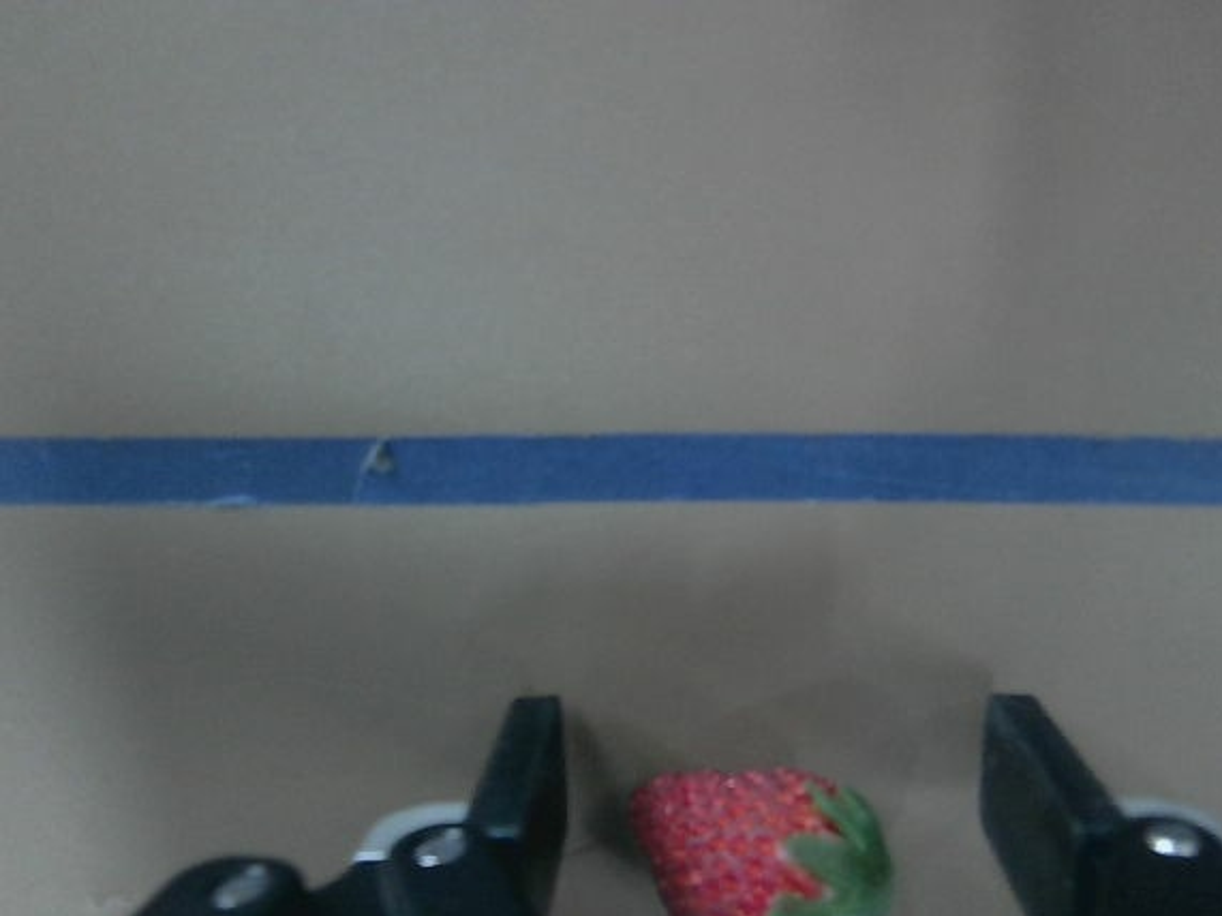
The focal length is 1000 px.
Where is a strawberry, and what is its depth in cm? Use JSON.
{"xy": [773, 872], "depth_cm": 12.8}
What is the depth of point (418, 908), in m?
0.097
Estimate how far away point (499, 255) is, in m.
0.131
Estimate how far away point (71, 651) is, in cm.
14.8
